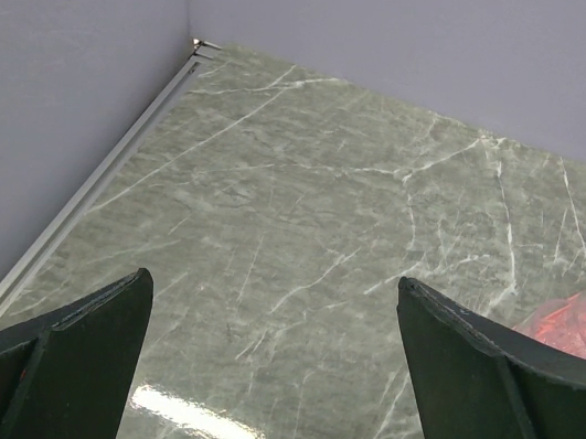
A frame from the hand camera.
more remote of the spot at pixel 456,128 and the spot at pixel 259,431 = the spot at pixel 456,128
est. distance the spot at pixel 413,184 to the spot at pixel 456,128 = 0.147 metres
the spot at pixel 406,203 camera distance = 0.536 metres
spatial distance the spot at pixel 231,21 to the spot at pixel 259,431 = 0.565 metres
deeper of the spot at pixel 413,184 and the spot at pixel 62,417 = the spot at pixel 413,184
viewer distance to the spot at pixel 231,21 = 0.654 metres
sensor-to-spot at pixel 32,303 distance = 0.396 metres
